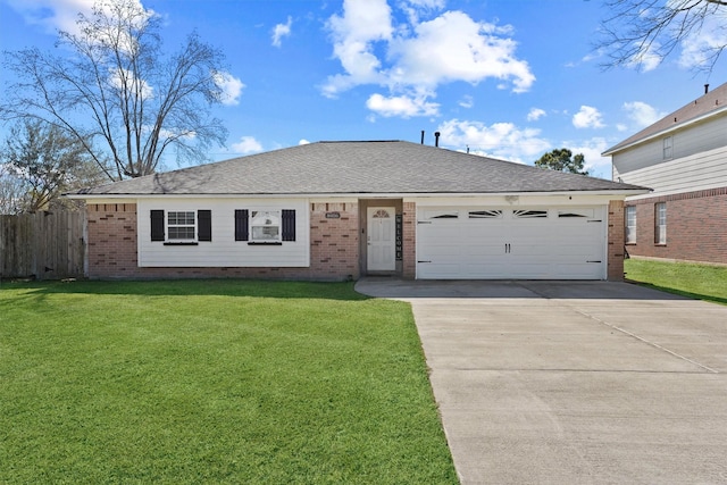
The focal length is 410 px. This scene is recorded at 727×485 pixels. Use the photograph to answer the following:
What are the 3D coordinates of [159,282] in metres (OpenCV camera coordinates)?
(-6.00, 1.17, 12.03)

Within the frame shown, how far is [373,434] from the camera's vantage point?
3.14 meters

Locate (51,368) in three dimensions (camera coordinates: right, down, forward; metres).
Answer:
(-3.45, 1.39, 4.52)

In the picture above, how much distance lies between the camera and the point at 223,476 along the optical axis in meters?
2.60

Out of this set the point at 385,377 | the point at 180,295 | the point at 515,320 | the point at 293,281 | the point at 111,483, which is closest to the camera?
the point at 111,483

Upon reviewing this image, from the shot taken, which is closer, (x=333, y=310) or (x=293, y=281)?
(x=333, y=310)

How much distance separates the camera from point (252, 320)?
6859 millimetres

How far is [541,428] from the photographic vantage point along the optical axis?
3352 millimetres

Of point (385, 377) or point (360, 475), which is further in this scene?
point (385, 377)

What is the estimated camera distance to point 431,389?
4.09 m

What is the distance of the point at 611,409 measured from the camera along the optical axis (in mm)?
3709

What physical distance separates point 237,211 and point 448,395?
10.3 metres

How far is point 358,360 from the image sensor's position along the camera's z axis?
481 centimetres

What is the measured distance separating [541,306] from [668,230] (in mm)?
12534

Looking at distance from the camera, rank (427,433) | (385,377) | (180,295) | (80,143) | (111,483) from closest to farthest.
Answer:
(111,483) → (427,433) → (385,377) → (180,295) → (80,143)

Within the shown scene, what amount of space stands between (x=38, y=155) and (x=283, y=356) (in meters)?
27.3

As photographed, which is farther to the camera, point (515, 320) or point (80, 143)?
point (80, 143)

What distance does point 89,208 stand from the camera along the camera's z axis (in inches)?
504

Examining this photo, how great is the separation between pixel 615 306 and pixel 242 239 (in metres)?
10.1

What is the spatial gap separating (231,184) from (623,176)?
1942cm

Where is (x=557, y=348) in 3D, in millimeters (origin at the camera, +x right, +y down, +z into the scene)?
(2652, 1447, 5598)

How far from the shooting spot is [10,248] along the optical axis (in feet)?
42.4

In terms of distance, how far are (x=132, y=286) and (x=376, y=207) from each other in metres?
7.64
